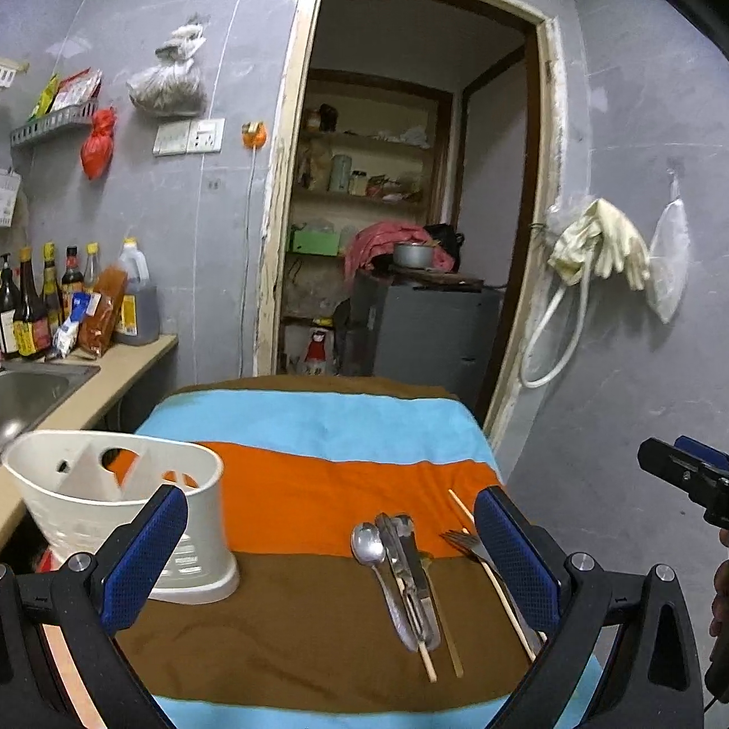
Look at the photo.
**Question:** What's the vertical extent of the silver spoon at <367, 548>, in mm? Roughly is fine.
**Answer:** 17 mm.

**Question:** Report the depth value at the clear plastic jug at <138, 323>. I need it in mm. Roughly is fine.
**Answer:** 697 mm.

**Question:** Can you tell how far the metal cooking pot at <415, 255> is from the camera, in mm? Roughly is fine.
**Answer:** 1374 mm.

